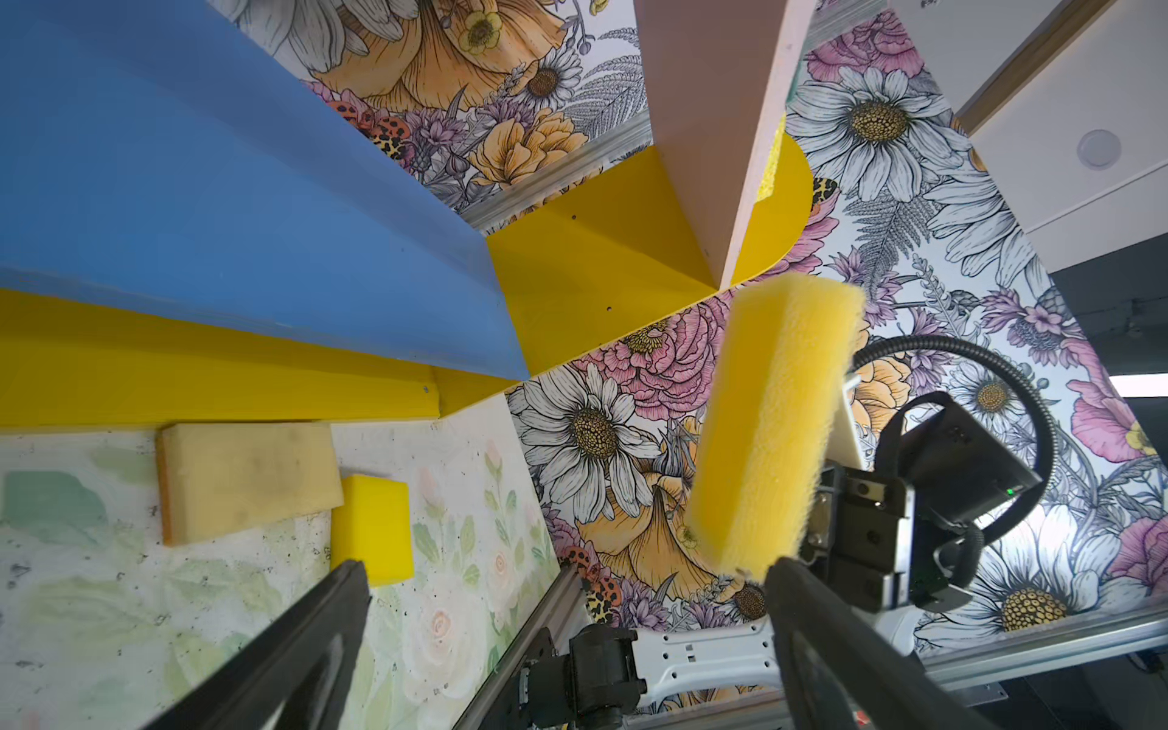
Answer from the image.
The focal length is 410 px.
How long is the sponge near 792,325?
109 millimeters
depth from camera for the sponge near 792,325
151 millimeters
